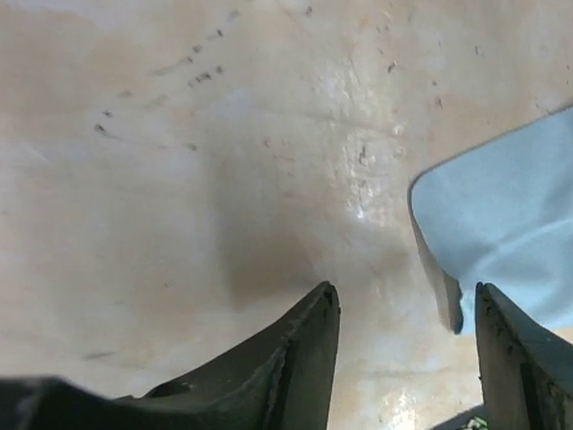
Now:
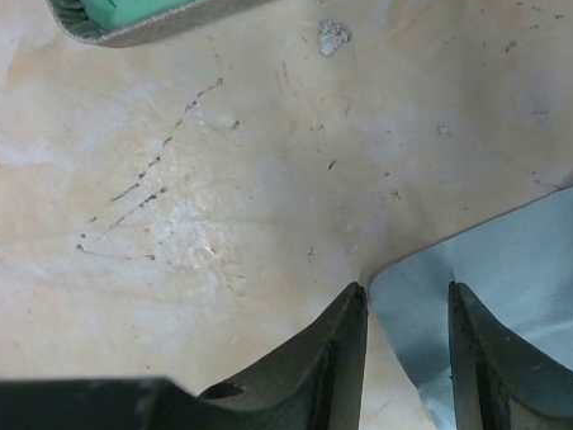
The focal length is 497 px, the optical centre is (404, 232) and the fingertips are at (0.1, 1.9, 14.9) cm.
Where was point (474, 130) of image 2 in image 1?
[500, 54]
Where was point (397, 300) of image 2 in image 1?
[432, 204]
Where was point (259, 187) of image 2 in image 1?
[321, 79]
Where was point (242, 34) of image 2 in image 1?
out of view
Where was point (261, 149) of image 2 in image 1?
[330, 40]
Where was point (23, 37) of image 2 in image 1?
out of view
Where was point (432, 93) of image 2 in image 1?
[475, 16]
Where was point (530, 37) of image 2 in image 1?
out of view
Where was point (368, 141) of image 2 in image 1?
[423, 49]
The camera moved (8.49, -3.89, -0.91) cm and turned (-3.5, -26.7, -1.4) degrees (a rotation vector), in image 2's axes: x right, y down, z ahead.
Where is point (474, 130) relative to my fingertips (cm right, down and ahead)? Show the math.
Match in image 1: (500, 54)
Lens distortion: small
Without the rotation = (500, 54) rotated by (3.5, 26.7, 1.4) degrees = (802, -24)
Disparity in x = 802 - 474 = 328 px
Pixels from centre = 802 - 404 = 398 px
Depth = (focal length · move right - pixels from centre · move ahead) / disparity = (497 · 8.49 - 398 · (-0.91)) / 328 = (4219.53 - (-362.18)) / 328 = 4581.71 / 328 = 14.0 cm
Right of the camera = (x - centre x) · depth / focal length = (474 - 404) · 14.0 / 497 = 2.0 cm
Down from the camera = (y - centre y) · depth / focal length = (130 - 232) · 14.0 / 497 = -2.9 cm
From the fingertips = (right, down, depth) - fingertips = (2.0, -2.9, 14.0) - (0.1, 1.9, 14.9) = (1.9, -4.8, -0.9) cm
Between the fingers? no
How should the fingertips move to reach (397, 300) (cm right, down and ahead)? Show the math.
Match in image 1: (432, 204)
Lens distortion: small
Without the rotation = (432, 204) rotated by (3.5, 26.7, 1.4) degrees = (692, 170)
Disparity in x = 692 - 397 = 295 px
Pixels from centre = 692 - 404 = 288 px
Depth = (focal length · move right - pixels from centre · move ahead) / disparity = (497 · 8.49 - 288 · (-0.91)) / 295 = (4219.53 - (-262.08)) / 295 = 4481.61 / 295 = 15.2 cm
Right of the camera = (x - centre x) · depth / focal length = (397 - 404) · 15.2 / 497 = -0.2 cm
Down from the camera = (y - centre y) · depth / focal length = (300 - 232) · 15.2 / 497 = 2.1 cm
From the fingertips = (right, down, depth) - fingertips = (-0.2, 2.1, 15.2) - (0.1, 1.9, 14.9) = (-0.3, 0.2, 0.3) cm
Between the fingers? yes
